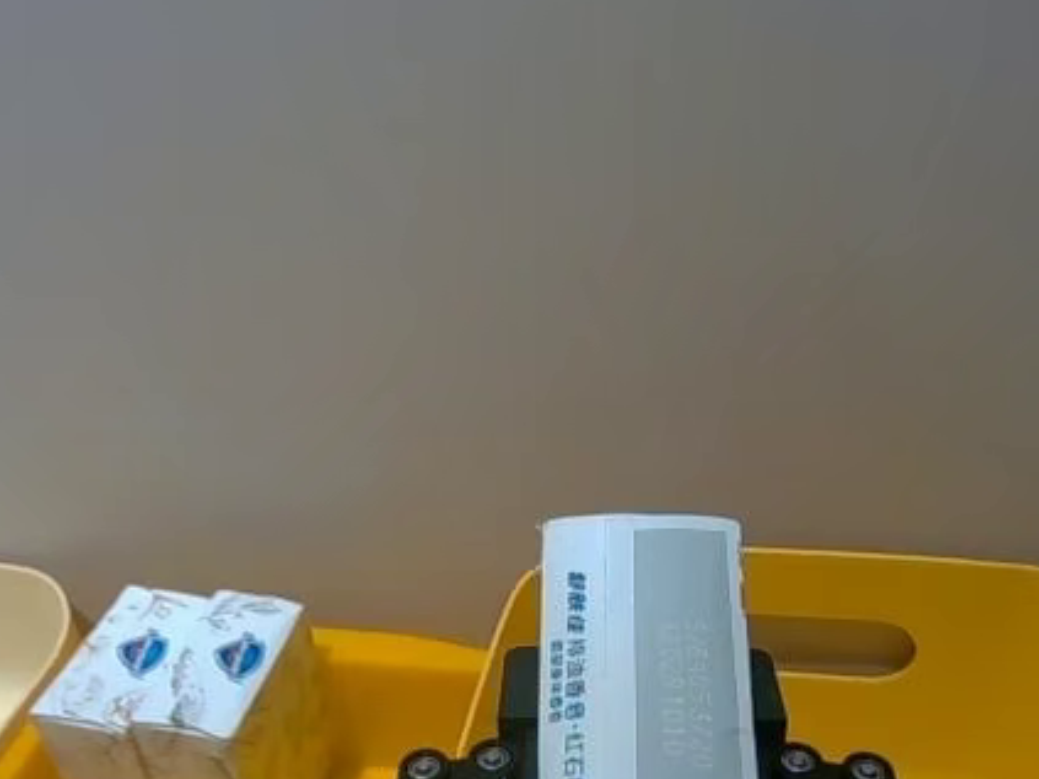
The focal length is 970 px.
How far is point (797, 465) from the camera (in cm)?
31.3
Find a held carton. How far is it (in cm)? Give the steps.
Position in the image: (642, 694)
Endpoints: (540, 697), (751, 702)
Apparent size = sqrt((751 - 540)^2 + (702 - 697)^2) = 211 px
Real size ≈ 3.2 cm
Distance = focal length * real size / apparent size = 970 * 3.2 / 211 = 14.7 cm
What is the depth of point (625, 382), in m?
0.304
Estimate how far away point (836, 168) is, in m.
0.250
